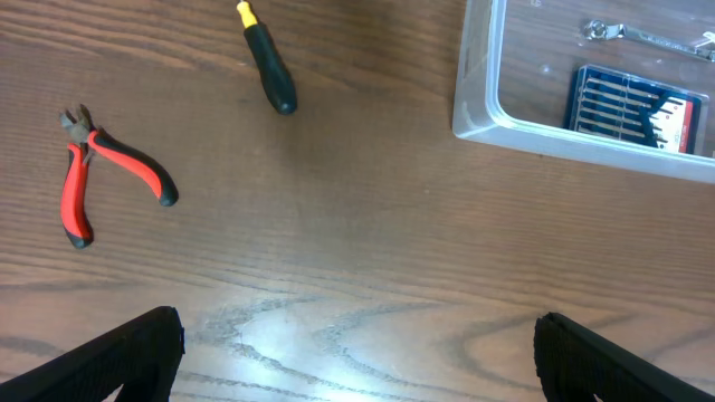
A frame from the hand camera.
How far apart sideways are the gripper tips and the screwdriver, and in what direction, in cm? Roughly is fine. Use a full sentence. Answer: The lateral offset of the screwdriver from the gripper fingertips is 7 centimetres left.
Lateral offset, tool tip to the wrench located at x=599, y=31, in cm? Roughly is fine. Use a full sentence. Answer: The lateral offset of the wrench located at x=599, y=31 from the gripper fingertips is 23 centimetres right.
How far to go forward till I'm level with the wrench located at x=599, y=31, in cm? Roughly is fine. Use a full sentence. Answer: Counting only the direction the gripper points, the wrench located at x=599, y=31 is ahead of the jaw tips by 32 centimetres.
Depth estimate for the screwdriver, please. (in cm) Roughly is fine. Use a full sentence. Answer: From the viewpoint of this photo, the screwdriver is 30 centimetres away.
